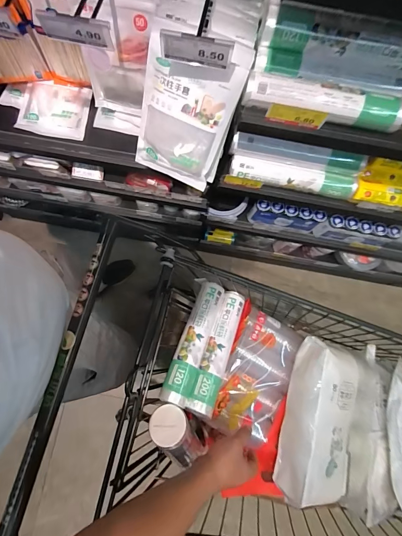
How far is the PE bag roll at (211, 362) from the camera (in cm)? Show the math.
Edges: (236, 292), (196, 415)
Physical size ~ 26.9 cm
Size in pixels = sqrt((236 - 196)**2 + (415 - 292)**2) = 129 px
Focal length ~ 300 px
Depth = focal length * physical size / size in pixels = 300 * 26.9 / 129 = 62.6 cm
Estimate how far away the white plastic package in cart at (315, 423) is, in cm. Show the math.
Edges: (330, 345), (303, 508)
Physical size ~ 33.4 cm
Size in pixels = sqrt((330 - 303)**2 + (508 - 345)**2) = 165 px
Depth = focal length * physical size / size in pixels = 300 * 33.4 / 165 = 60.7 cm
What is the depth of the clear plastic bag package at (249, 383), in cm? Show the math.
Edges: (262, 312), (223, 433)
Physical size ~ 26.9 cm
Size in pixels = sqrt((262 - 223)**2 + (433 - 312)**2) = 127 px
Depth = focal length * physical size / size in pixels = 300 * 26.9 / 127 = 63.5 cm
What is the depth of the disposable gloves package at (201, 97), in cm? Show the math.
Edges: (236, 43), (194, 189)
Physical size ~ 27.9 cm
Size in pixels = sqrt((236 - 194)**2 + (189 - 43)**2) = 152 px
Depth = focal length * physical size / size in pixels = 300 * 27.9 / 152 = 55.1 cm
